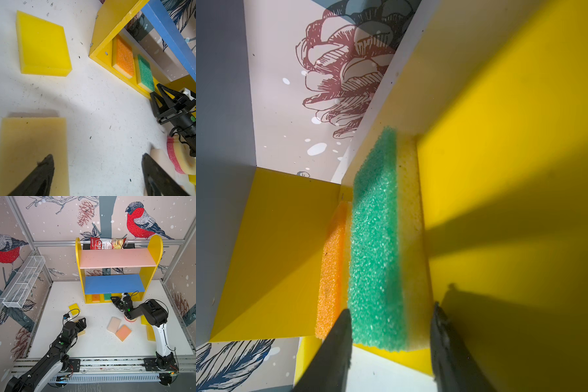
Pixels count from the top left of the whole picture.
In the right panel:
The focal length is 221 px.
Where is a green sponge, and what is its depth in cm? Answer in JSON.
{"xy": [376, 244], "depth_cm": 12.5}
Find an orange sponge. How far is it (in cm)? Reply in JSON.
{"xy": [331, 271], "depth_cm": 21.2}
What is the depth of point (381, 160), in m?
0.138
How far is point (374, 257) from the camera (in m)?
0.124
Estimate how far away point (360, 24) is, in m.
0.276
